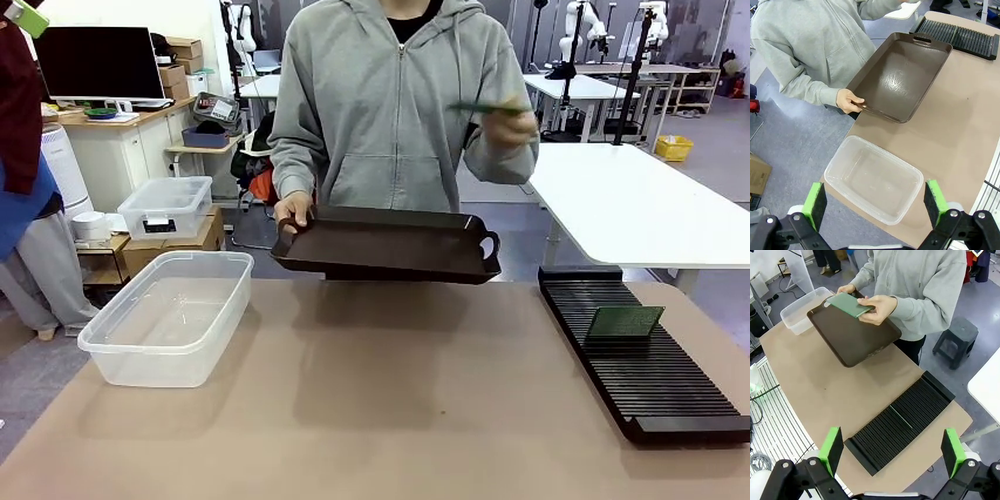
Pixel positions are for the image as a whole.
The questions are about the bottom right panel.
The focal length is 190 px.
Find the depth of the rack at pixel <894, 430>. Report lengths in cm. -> Its depth is about 73.8 centimeters.
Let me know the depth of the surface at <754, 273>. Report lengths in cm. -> 247.4 centimeters, roughly.
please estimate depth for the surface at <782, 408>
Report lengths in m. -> About 0.974 meters from the camera.
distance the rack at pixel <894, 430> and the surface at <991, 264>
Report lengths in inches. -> Looks like 154.1 inches.
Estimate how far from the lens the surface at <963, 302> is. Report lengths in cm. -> The camera is 228.6 centimeters from the surface at <963, 302>.
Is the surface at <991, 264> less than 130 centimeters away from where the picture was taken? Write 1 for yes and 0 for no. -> 0
